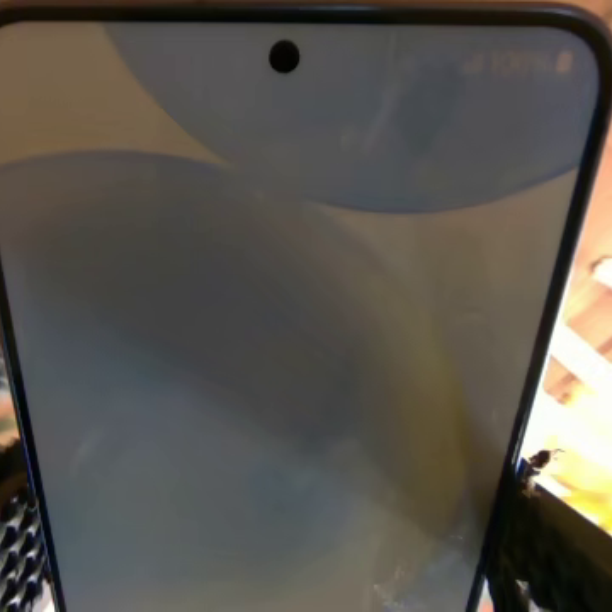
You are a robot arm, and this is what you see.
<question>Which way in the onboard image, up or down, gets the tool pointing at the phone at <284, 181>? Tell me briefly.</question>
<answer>Direction: up.</answer>
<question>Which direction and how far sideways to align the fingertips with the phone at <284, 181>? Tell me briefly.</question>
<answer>Roughly 0.2 in right.</answer>
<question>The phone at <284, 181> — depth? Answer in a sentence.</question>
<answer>That's 2.7 in.</answer>
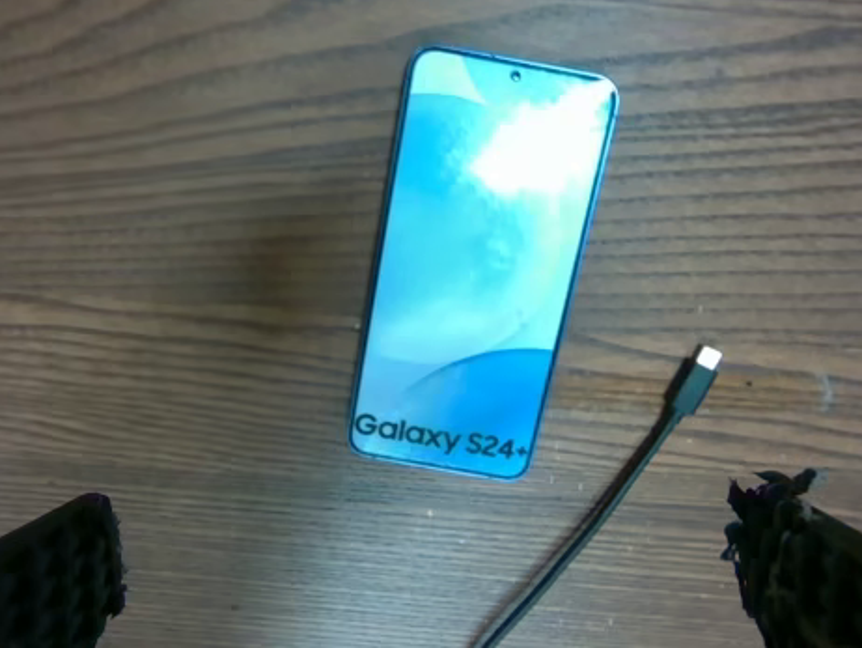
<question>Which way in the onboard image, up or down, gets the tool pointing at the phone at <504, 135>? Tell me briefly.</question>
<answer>Direction: up.</answer>
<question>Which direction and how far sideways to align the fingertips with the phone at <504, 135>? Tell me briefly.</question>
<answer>Roughly 1.3 in right.</answer>
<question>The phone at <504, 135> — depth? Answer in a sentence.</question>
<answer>That's 8.5 in.</answer>
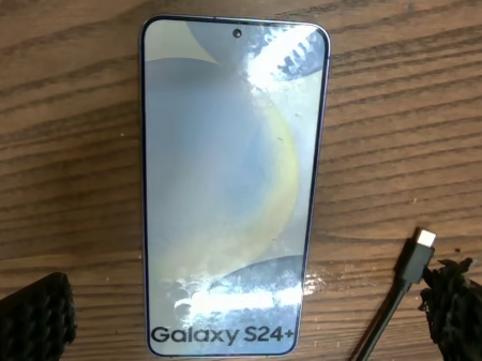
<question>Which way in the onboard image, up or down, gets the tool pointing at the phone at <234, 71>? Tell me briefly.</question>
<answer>Direction: up.</answer>
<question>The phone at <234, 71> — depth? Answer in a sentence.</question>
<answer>That's 5.5 in.</answer>
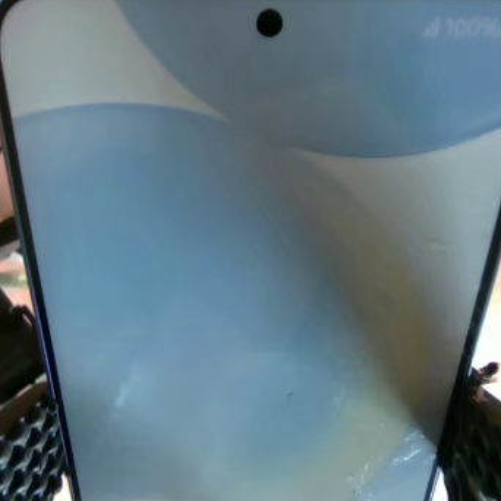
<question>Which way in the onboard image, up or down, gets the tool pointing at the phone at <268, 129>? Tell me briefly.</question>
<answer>Direction: up.</answer>
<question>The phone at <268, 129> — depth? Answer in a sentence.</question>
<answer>That's 2.7 in.</answer>
